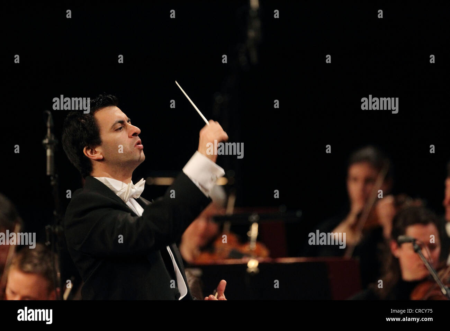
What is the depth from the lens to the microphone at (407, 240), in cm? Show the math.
Opposite edges: (397, 241), (415, 239)
True size across the line of sight ≈ 8.8 cm
Size in the image = sqrt((415 - 397)^2 + (241 - 239)^2) = 18 px
Focal length ≈ 1190 px
Depth = focal length * true size / size in the image = 1190 * 8.8 / 18 = 581.8 cm
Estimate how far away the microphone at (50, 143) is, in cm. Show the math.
Opposite edges: (49, 111), (49, 176)
True size across the line of sight ≈ 31.5 cm
Size in the image = 176 - 111 = 65 px
Depth = focal length * true size / size in the image = 1190 * 31.5 / 65 = 576.7 cm
